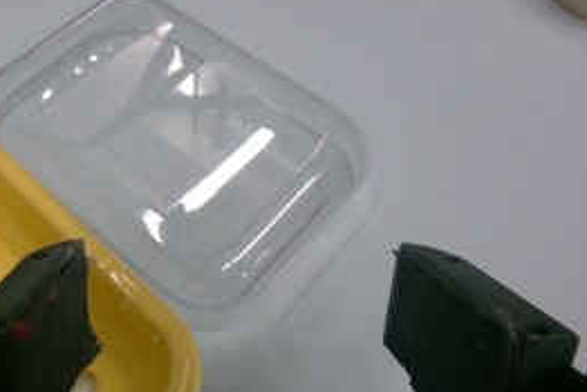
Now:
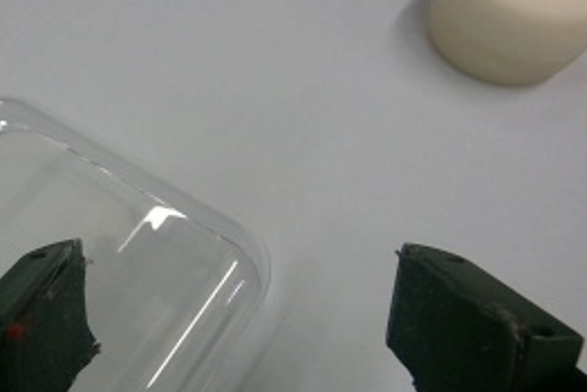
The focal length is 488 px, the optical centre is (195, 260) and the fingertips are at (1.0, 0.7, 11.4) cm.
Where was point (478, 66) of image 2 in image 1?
out of view
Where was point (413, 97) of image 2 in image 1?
[519, 31]
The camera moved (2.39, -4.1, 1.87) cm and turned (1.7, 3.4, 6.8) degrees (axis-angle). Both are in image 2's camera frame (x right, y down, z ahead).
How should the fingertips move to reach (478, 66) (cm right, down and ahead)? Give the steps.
Same point in image 1: out of view, so can't triangulate
Depth ≈ 20.3 cm
Right of the camera ≈ 11.9 cm
Down from the camera ≈ -8.2 cm
Offset = (right, down, depth) - fingertips = (11.9, -8.2, 20.3) - (1.0, 0.7, 11.4) = (10.9, -8.9, 8.9) cm
Between the fingers? no
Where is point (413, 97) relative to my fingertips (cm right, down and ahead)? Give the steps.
Same point in image 1: (519, 31)
Lens distortion: small
With the camera's turn undone = (519, 31) rotated by (-1.7, -3.4, -6.8) degrees = (448, 23)
Disparity in y = 23 - 97 = -74 px
Pixels from centre = 23 - 260 = -237 px
Depth = (focal length * move down - pixels from centre * move ahead) / disparity = (488 * (-4.1) - (-237) * 1.87) / (-74) = (-2000.8 - (-443.19)) / (-74) = -1557.61 / (-74) = 21.0 cm
Right of the camera = (x - centre x) * depth / focal length = (413 - 195) * 21.0 / 488 = 9.4 cm
Down from the camera = (y - centre y) * depth / focal length = (97 - 260) * 21.0 / 488 = -7.0 cm
Offset = (right, down, depth) - fingertips = (9.4, -7.0, 21.0) - (1.0, 0.7, 11.4) = (8.4, -7.7, 9.6) cm
Between the fingers? no
